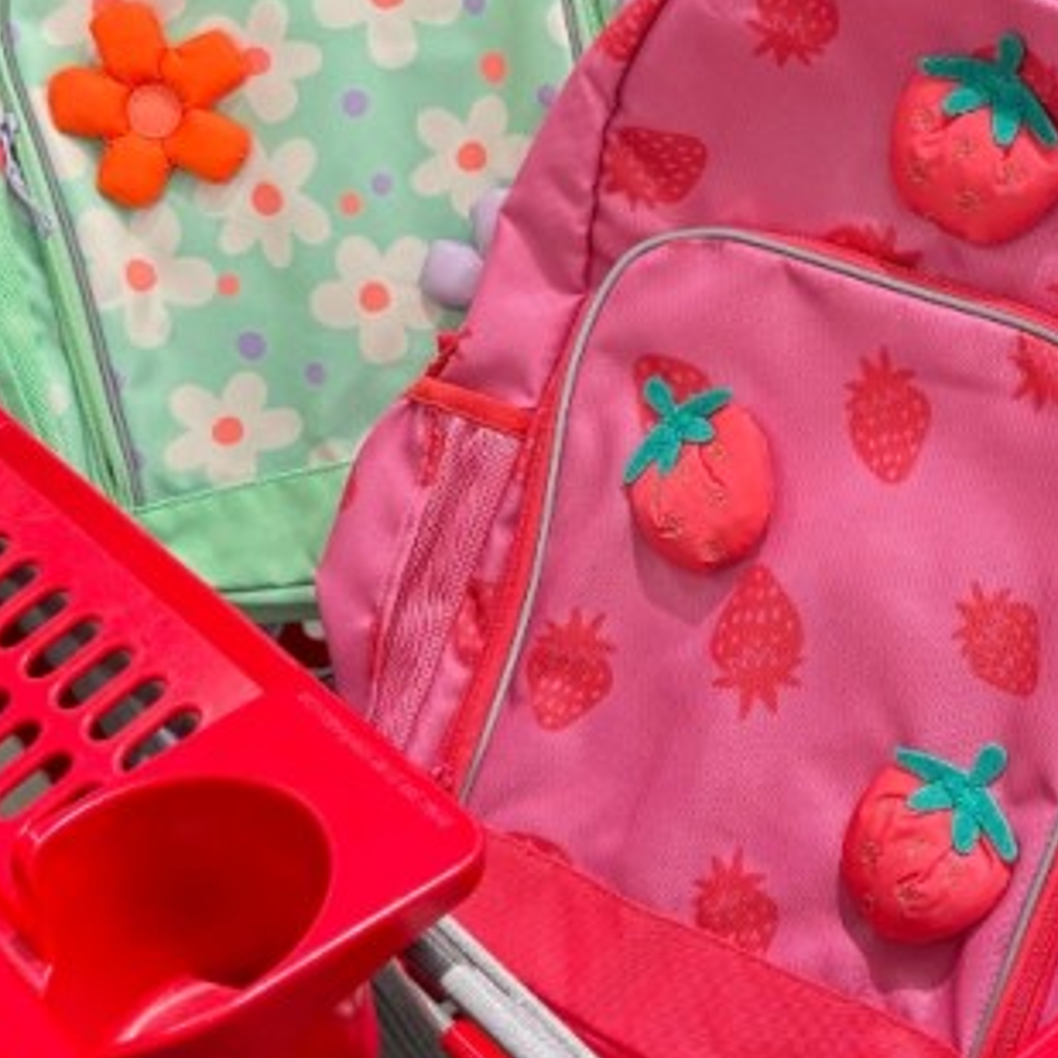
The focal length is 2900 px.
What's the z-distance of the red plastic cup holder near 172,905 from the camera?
778 millimeters
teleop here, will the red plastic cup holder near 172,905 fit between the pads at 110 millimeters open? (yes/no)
Yes
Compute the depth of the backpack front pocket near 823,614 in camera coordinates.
1051 millimeters
